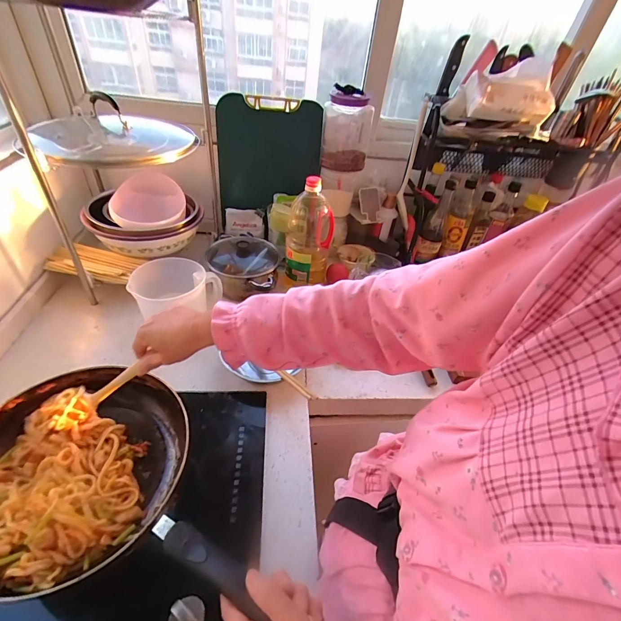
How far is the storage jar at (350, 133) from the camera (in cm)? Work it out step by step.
Opposite edges: (351, 85), (339, 172)
Actual size ≈ 22.9 cm
Size in the image = √((351 − 339)² + (172 − 85)²) = 88 px
Focal length ≈ 330 px
Distance = focal length × actual size / size in the image = 330 × 22.9 / 88 = 85.9 cm
